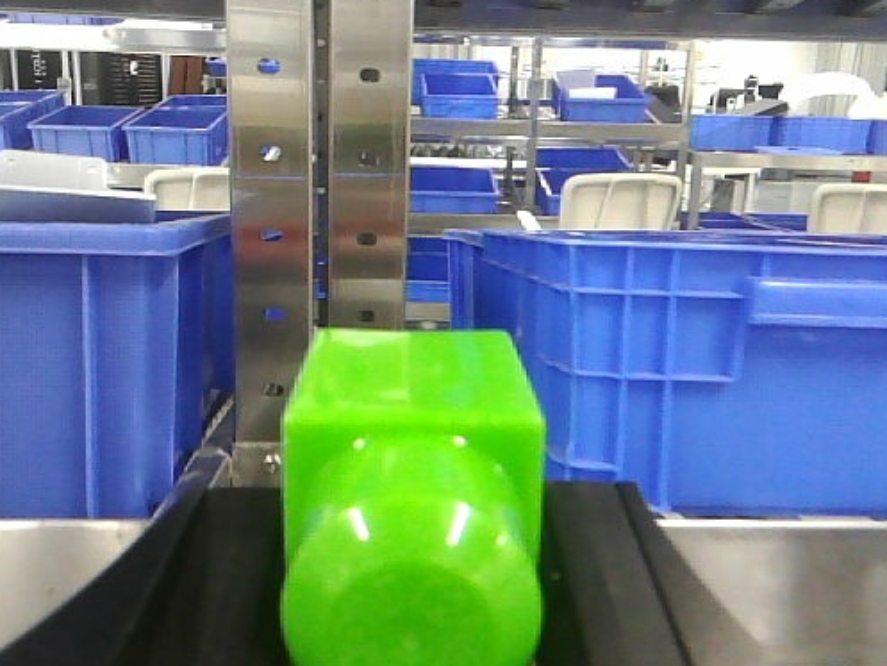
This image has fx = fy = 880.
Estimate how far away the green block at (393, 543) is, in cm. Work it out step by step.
Actual size ≈ 2.8 cm
Endpoints: (284, 543), (539, 543)
Size in the image = 539 − 284 = 255 px
Distance = focal length × actual size ÷ size in the image = 880 × 2.8 ÷ 255 = 9.7 cm
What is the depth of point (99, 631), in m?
0.079
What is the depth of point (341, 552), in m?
0.087
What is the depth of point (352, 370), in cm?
10.9
